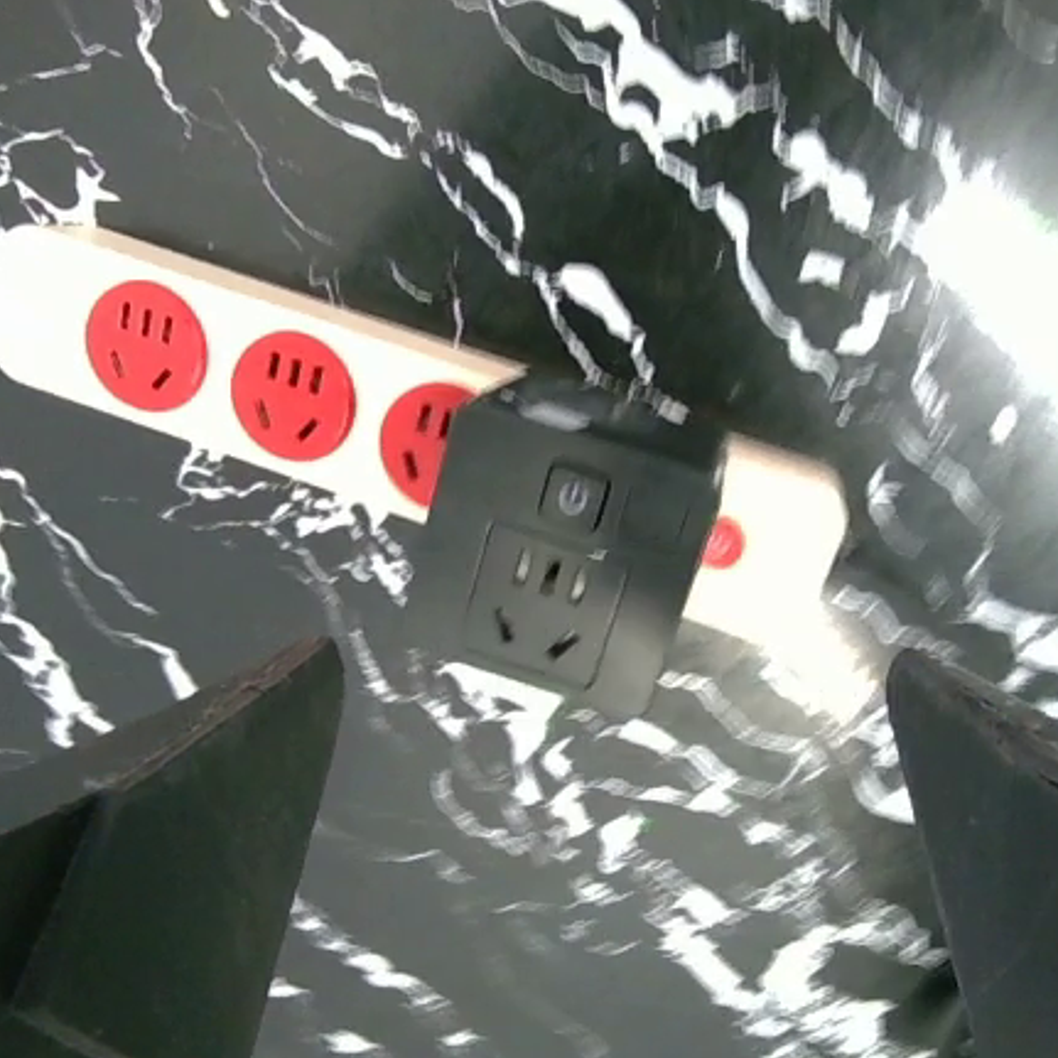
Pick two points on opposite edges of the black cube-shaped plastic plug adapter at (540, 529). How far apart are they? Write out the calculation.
Physical span ≈ 5.7 cm
Endpoints: (435, 495), (692, 580)
Apparent span = √((692 − 435)² + (580 − 495)²) = 271 px
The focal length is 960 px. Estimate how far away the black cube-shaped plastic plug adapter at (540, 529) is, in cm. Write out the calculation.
Distance from the camera = focal length × physical span / apparent span = 960 × 5.7 / 271 = 20.2 cm
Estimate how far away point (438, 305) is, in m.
0.283
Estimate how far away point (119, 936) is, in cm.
8.5
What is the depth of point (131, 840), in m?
0.087
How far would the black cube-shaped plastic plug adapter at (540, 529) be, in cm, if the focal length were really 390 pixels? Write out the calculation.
Distance from the camera = focal length × physical span / apparent span = 390 × 5.7 / 271 = 8.2 cm
